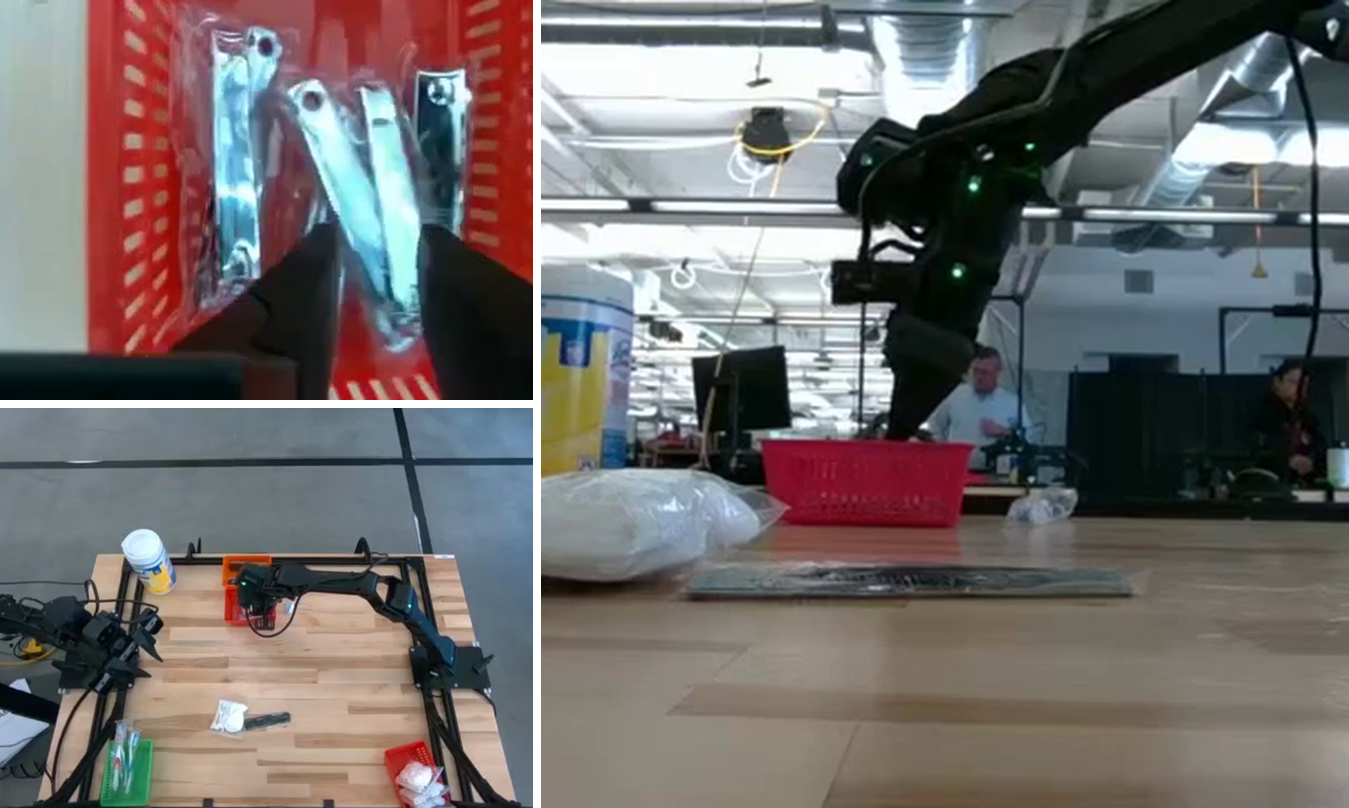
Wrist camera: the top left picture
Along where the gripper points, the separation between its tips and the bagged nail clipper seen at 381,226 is 1.5 inches.
